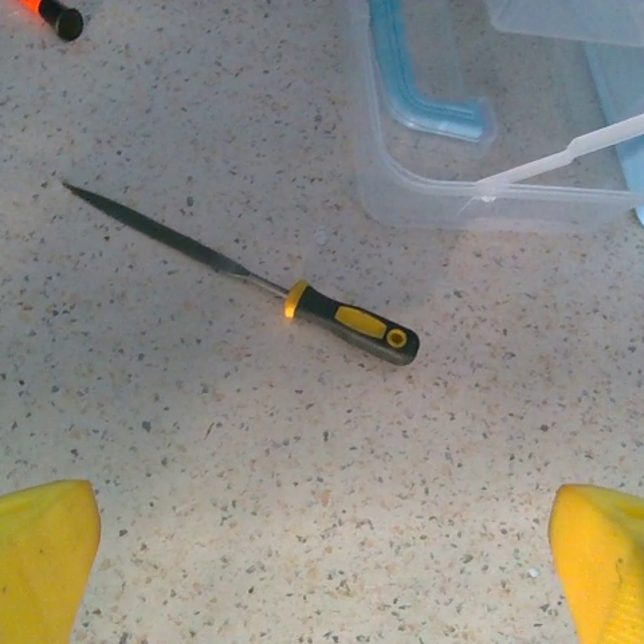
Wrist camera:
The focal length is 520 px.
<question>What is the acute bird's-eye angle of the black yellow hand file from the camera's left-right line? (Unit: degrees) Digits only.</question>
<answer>25</answer>
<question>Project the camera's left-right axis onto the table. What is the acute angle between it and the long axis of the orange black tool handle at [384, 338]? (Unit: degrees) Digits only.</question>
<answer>24</answer>
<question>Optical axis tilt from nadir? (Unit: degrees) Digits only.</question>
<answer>23</answer>
